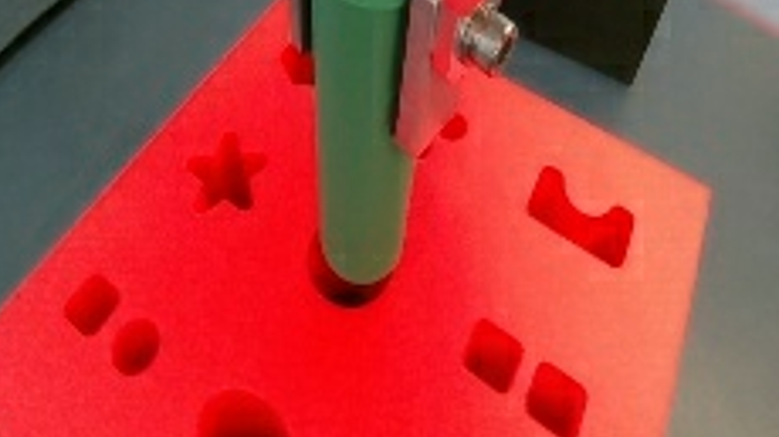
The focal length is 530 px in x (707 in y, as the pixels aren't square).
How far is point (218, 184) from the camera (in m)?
0.257
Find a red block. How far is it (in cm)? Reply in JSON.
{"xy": [492, 428], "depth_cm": 18.4}
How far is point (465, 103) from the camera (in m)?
0.260
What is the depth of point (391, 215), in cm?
16.9
